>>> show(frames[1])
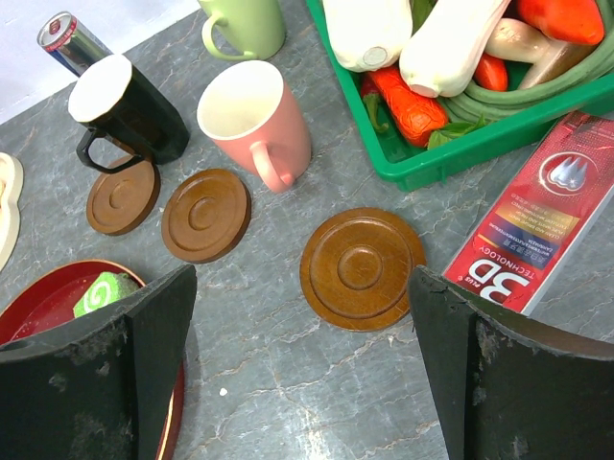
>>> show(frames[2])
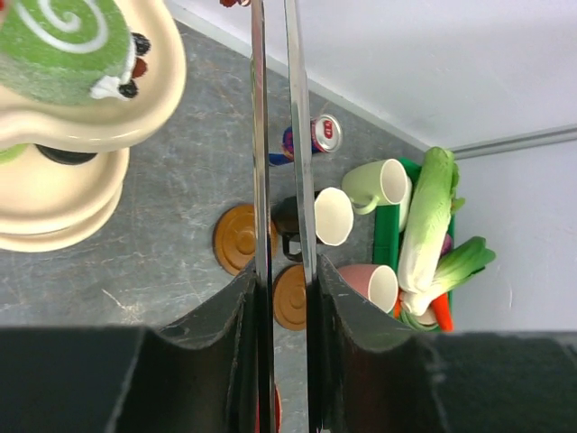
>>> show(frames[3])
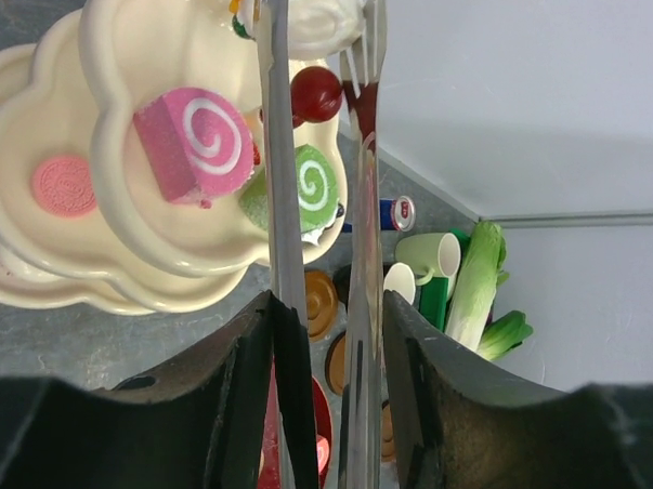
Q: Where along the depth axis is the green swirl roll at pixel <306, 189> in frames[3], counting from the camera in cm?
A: Measured from the camera, the green swirl roll at pixel <306, 189> in frames[3] is 27.0 cm away.
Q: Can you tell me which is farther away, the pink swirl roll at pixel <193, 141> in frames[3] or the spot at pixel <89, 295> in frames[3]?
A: Between the pink swirl roll at pixel <193, 141> in frames[3] and the spot at pixel <89, 295> in frames[3], the greater distance from the camera belongs to the spot at pixel <89, 295> in frames[3].
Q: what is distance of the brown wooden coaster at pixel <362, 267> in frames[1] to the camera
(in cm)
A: In camera coordinates, the brown wooden coaster at pixel <362, 267> in frames[1] has a depth of 32.5 cm.
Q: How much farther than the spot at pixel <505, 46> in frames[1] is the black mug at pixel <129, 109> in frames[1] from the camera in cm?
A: From the camera, the black mug at pixel <129, 109> in frames[1] is more distant than the spot at pixel <505, 46> in frames[1] by 8.1 cm.
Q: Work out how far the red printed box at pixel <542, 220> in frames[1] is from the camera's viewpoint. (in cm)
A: In camera coordinates, the red printed box at pixel <542, 220> in frames[1] has a depth of 25.7 cm.
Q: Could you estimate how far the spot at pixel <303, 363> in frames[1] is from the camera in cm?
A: The spot at pixel <303, 363> in frames[1] has a depth from the camera of 32.1 cm.
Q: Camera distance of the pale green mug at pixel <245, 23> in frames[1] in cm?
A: The pale green mug at pixel <245, 23> in frames[1] has a depth from the camera of 41.9 cm.
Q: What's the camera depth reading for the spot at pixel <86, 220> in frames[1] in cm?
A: The camera is separated from the spot at pixel <86, 220> in frames[1] by 49.1 cm.
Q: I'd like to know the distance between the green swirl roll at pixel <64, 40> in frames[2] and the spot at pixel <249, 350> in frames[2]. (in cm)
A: As the crow flies, the green swirl roll at pixel <64, 40> in frames[2] to the spot at pixel <249, 350> in frames[2] is 16.2 cm.
